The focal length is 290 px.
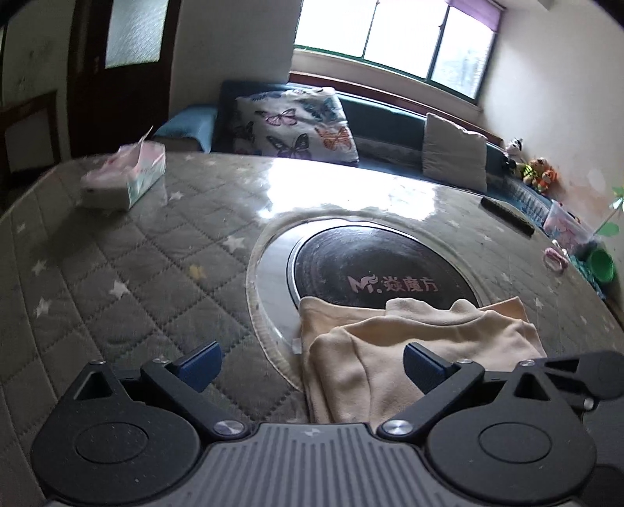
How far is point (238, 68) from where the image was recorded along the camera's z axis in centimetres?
143.4

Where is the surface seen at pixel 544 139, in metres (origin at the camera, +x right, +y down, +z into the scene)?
(1.962, -1.150, 1.677)

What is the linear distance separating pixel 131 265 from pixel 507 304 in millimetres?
418

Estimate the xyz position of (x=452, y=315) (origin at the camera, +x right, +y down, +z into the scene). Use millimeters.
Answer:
(138, 41, 263)

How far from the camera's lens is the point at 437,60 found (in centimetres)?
208.8

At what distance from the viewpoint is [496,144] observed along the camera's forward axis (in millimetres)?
2189

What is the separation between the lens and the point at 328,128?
1.433m

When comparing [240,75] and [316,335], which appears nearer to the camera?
[316,335]

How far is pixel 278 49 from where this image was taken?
4.637ft

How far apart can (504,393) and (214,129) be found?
162.5 cm

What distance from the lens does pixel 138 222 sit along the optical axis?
29.8 cm

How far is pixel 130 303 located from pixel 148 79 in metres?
2.052

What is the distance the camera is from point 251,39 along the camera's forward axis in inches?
52.39

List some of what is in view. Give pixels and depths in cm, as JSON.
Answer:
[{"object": "cream garment", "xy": [383, 360], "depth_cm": 20.2}, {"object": "butterfly cushion", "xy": [296, 125], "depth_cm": 135.6}, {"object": "black round plate", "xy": [374, 269], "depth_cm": 32.2}, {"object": "quilted table cover", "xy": [137, 273], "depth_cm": 23.9}, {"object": "black remote", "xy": [507, 215], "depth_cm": 59.1}, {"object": "tissue box", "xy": [125, 179], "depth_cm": 28.3}]

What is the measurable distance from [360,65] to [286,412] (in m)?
2.638

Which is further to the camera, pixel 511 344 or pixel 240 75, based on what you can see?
pixel 240 75

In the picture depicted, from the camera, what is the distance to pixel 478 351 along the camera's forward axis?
0.768ft
